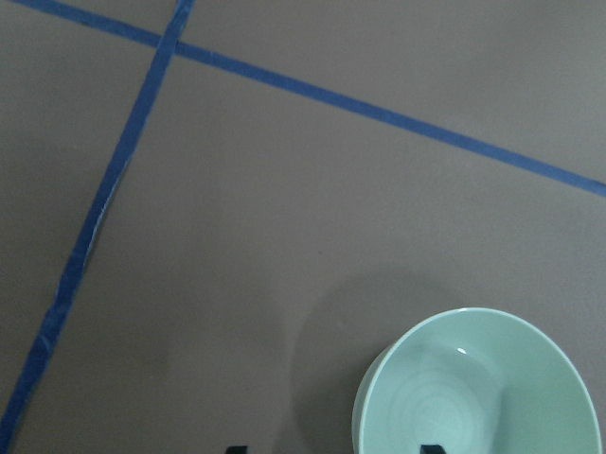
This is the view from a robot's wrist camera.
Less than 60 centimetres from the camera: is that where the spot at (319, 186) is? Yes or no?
Yes.
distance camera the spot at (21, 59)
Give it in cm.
24.5 centimetres.
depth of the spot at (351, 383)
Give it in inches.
9.4 inches.
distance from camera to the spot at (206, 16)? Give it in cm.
27.6 centimetres.
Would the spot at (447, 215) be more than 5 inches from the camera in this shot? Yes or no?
Yes.
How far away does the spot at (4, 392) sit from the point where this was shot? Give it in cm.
20.5 centimetres.
